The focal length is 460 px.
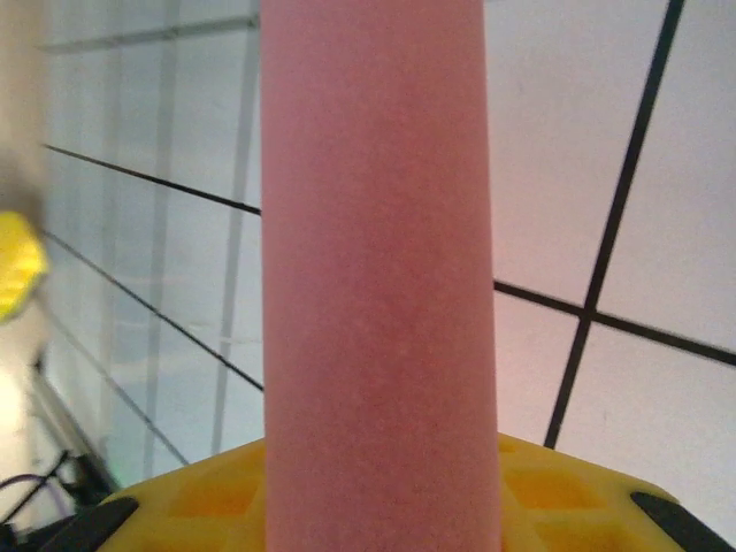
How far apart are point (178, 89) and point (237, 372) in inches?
7.63

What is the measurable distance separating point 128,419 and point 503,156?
40.3 centimetres

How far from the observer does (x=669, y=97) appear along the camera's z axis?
4.92 inches

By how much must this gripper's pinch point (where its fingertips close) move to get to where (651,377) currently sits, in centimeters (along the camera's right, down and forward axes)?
(8.2, -0.6, 4.0)

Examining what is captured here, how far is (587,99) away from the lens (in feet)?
0.457

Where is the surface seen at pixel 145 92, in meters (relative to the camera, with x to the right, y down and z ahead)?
(-0.167, -0.141, 0.338)

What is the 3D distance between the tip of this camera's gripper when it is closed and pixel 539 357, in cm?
8.5

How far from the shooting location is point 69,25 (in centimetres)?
43.6

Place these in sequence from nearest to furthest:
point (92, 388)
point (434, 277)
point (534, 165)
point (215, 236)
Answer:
point (434, 277)
point (534, 165)
point (215, 236)
point (92, 388)

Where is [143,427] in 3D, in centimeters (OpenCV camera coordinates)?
(-19.4, 12.6, 39.0)

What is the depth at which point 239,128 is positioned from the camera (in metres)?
0.261

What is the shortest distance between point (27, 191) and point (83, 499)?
385 millimetres

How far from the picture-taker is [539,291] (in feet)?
0.503

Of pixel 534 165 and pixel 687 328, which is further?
pixel 534 165

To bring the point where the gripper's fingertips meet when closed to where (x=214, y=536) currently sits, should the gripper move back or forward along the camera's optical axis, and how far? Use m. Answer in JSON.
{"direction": "back", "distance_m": 0.036}

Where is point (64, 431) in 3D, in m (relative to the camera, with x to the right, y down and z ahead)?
(-0.369, 0.184, 0.549)

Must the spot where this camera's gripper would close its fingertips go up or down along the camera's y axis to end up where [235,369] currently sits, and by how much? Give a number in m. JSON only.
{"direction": "down", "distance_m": 0.021}

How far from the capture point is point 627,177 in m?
0.133

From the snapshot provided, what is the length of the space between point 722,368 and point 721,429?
0.056 ft

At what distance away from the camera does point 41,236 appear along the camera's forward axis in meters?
0.558

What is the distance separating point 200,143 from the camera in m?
0.291

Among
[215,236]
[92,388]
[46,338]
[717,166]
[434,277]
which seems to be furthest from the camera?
[46,338]

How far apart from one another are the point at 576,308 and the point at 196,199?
0.246 m

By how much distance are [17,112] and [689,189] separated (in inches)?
27.30

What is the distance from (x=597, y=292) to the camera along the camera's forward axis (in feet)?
0.464

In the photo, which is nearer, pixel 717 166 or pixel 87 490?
pixel 717 166

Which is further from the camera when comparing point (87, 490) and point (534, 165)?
point (87, 490)
